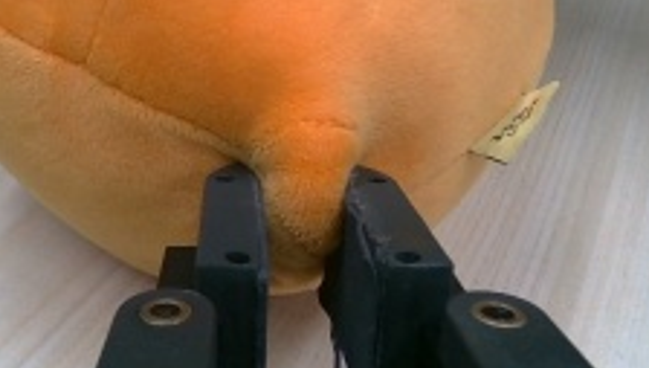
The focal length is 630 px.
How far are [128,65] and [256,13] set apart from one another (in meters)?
0.023

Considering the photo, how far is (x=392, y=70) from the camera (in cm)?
9.9

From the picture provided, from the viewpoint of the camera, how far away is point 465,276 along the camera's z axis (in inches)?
6.35

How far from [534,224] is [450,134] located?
81 mm

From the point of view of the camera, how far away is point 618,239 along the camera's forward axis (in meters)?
0.178

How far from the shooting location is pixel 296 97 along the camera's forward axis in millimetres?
89

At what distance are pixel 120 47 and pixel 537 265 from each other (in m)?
0.118

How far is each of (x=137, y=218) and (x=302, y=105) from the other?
38 mm

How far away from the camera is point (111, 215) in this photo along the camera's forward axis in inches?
4.27

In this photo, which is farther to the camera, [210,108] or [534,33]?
[534,33]

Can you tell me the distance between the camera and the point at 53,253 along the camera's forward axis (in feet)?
0.484

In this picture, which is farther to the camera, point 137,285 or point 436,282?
point 137,285

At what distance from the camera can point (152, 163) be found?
0.312ft

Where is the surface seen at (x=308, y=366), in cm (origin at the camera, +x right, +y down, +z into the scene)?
(-0.4, 3.9, 13.7)

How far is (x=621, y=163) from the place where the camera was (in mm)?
202

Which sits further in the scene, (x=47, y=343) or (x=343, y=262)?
(x=47, y=343)

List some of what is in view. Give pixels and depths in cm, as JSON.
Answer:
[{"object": "orange plush toy", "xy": [207, 24], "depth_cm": 10.0}]

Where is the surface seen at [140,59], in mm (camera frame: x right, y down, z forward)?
(-30, -21, 101)
